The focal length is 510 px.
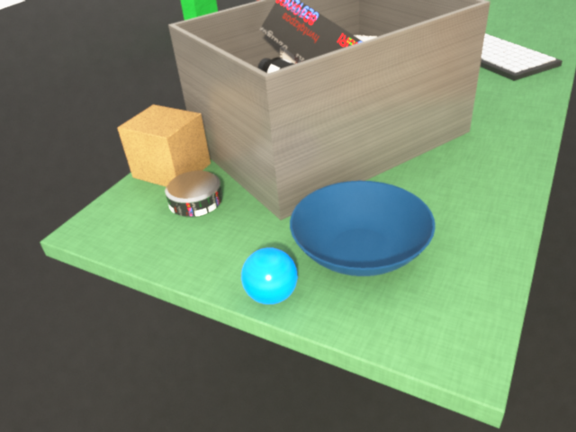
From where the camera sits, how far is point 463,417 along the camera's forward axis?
1203mm

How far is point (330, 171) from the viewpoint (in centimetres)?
75.3

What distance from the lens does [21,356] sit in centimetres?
143.8

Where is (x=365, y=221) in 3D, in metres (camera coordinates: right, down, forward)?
(0.109, 0.008, 0.715)

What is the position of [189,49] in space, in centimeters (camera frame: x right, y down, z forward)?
(-15.2, -25.8, 78.0)

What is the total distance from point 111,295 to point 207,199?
1.006 m

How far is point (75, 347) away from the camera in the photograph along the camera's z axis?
1450mm

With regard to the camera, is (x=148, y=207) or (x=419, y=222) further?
(x=148, y=207)

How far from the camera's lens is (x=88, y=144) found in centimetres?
244.6

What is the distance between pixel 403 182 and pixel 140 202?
418 millimetres

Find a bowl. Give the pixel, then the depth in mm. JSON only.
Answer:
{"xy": [362, 227], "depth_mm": 710}

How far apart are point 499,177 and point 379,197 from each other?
0.696 ft

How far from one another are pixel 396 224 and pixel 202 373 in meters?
0.860

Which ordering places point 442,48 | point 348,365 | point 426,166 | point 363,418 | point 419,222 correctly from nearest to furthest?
point 348,365 → point 419,222 → point 442,48 → point 426,166 → point 363,418

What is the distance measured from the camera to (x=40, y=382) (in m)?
1.362

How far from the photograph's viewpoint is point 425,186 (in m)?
0.783

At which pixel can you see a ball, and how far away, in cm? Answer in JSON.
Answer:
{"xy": [269, 275], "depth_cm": 57.2}

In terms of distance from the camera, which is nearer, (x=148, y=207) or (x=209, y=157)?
(x=148, y=207)

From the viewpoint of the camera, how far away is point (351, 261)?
0.657 m

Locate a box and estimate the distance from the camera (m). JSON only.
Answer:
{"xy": [164, 144], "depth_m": 0.779}

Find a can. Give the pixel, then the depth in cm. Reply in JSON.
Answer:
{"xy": [193, 193], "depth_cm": 75.3}
